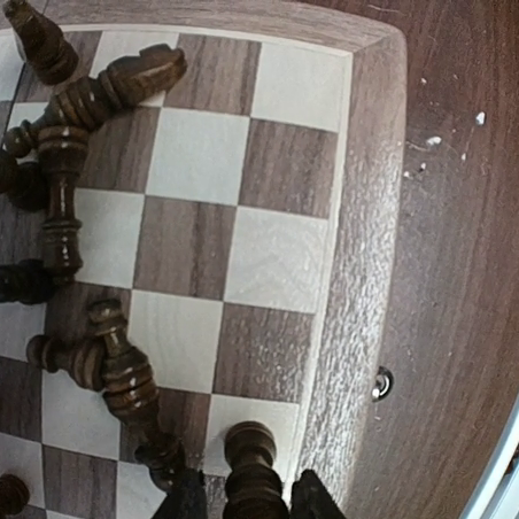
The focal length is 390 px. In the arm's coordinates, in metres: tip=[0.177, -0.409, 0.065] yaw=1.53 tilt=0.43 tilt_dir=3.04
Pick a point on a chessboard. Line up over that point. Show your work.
Chessboard: pixel (238, 198)
Spot straight below the gripper: (248, 487)
Gap right in the picture ~ -0.003 m
Gap up in the picture ~ 0.081 m
Picture right, in the arm's axes = (cos(yaw), sin(yaw)) = (cos(1.53), sin(1.53)) = (0.041, 0.999)
Picture up, in the arm's axes = (-sin(yaw), cos(yaw)) = (-0.999, 0.041)
Move = gap right * picture right + gap up * picture up = -0.003 * (0.041, 0.999) + 0.081 * (-0.999, 0.041) = (-0.081, 0.000) m
Goal = tip + move = (0.177, -0.409) + (-0.081, 0.000) = (0.096, -0.409) m
Distance to move = sqrt((-0.081)**2 + 0.000**2) = 0.081 m
Lined up to begin with (within 0.02 m)? 0.081 >= 0.02, so no
